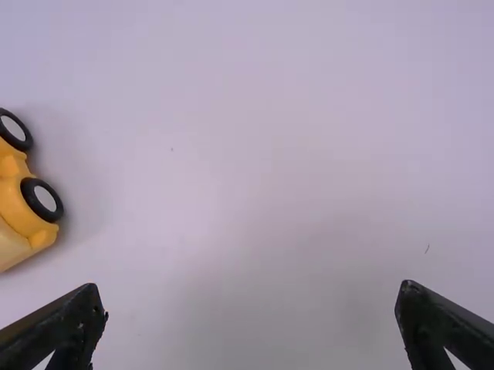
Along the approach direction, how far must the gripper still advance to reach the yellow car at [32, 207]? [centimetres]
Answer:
6.2 cm or so.
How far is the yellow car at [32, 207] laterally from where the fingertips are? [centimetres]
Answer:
Roughly 11.0 cm to the left.
